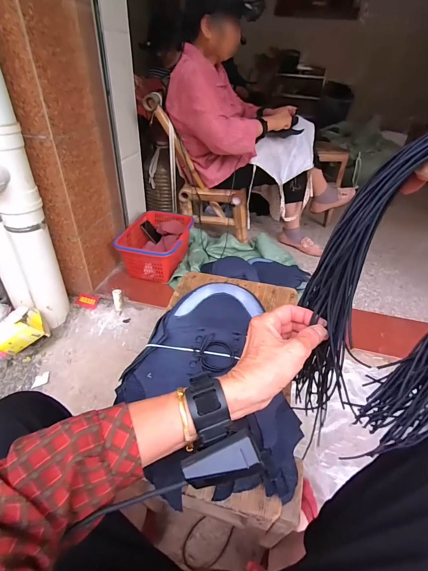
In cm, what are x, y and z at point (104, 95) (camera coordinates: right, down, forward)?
(-35.5, -61.3, 94.7)

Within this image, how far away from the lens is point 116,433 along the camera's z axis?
257mm

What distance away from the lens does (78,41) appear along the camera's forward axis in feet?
2.75

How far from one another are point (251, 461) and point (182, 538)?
0.58 meters

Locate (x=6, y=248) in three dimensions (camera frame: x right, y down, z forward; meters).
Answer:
(-0.658, -0.118, 0.927)

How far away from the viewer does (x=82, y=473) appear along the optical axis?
0.24 metres

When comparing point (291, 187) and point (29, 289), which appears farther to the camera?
point (291, 187)

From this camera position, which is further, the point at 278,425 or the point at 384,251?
the point at 384,251

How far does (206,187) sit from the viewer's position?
124.0cm

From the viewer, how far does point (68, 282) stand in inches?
42.34

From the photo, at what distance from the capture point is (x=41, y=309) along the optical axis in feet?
3.30

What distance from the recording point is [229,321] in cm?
45.7

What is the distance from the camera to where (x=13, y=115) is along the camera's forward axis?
2.472 feet

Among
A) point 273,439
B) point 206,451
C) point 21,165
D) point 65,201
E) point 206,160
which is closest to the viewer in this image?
point 206,451

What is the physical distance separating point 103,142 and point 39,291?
1.798 ft

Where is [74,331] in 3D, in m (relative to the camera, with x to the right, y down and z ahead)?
(-0.499, 0.163, 1.045)

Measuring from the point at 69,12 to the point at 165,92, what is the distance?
1.466 feet

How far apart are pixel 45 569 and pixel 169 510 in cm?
56.6

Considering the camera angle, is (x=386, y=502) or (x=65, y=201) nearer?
(x=386, y=502)

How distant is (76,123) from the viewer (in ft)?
2.89

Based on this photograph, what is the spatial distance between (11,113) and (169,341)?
0.76 m

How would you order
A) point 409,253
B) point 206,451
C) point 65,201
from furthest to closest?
1. point 409,253
2. point 65,201
3. point 206,451

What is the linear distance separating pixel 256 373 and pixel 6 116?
88.2 centimetres
